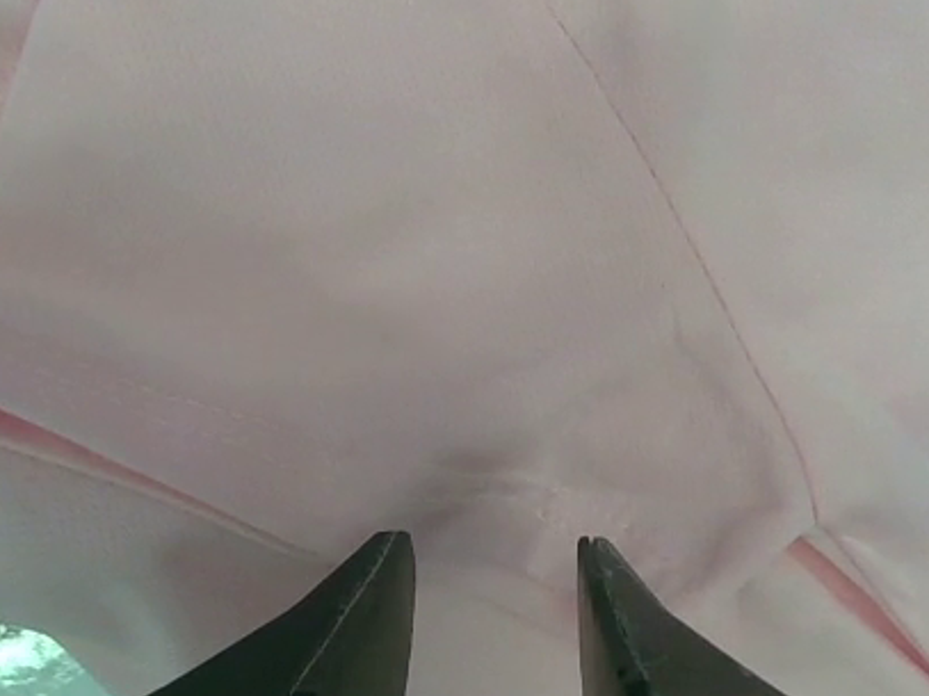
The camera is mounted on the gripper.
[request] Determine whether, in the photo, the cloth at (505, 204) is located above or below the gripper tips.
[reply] Above.
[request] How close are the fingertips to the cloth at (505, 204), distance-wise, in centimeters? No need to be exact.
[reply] Roughly 7 centimeters.
